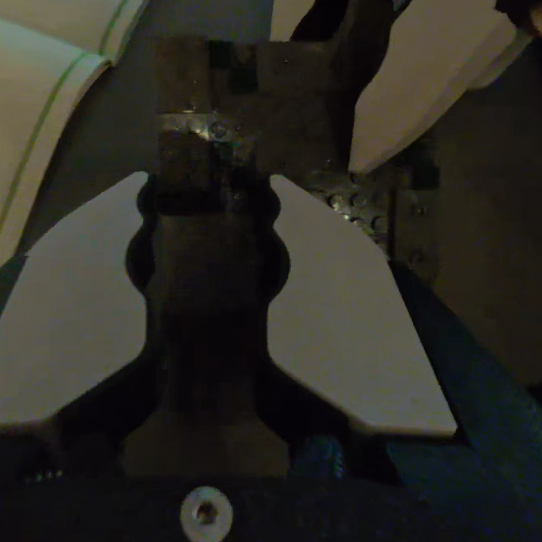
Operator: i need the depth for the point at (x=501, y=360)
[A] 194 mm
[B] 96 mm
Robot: A
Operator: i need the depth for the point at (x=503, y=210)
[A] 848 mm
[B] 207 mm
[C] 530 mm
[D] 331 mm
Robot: B
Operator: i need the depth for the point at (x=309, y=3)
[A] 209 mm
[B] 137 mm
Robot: B
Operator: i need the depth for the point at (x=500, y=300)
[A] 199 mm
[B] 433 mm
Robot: A
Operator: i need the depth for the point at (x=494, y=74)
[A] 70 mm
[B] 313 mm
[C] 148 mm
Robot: C
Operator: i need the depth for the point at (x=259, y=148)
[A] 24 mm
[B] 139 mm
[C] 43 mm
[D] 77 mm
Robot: B
